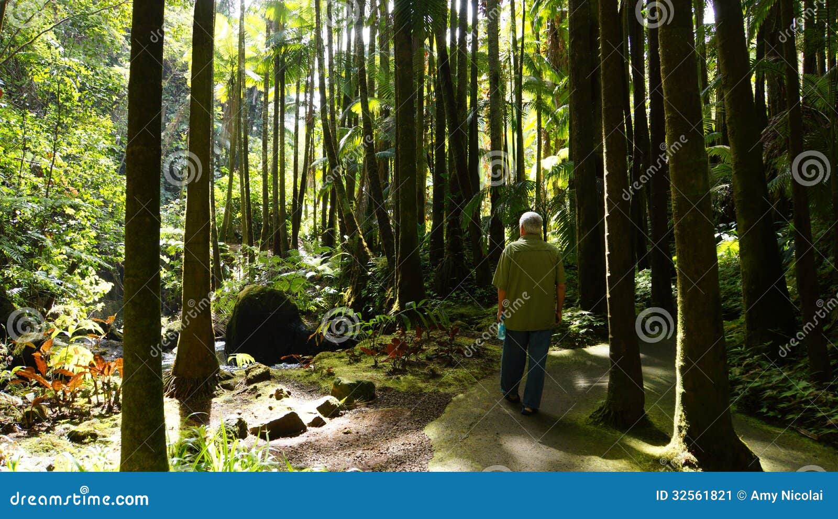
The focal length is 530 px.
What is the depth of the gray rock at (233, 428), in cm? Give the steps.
Opposite edges: (222, 426), (248, 426)
Physical size: about 23.8 cm
Size in the image = 248 - 222 = 26 px
Distance = focal length * physical size / size in the image = 530 * 23.8 / 26 = 485.2 cm
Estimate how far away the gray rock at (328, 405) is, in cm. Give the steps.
Opposite edges: (315, 408), (342, 408)
Physical size: about 29.7 cm
Size in the image = 342 - 315 = 27 px
Distance = focal length * physical size / size in the image = 530 * 29.7 / 27 = 583.0 cm
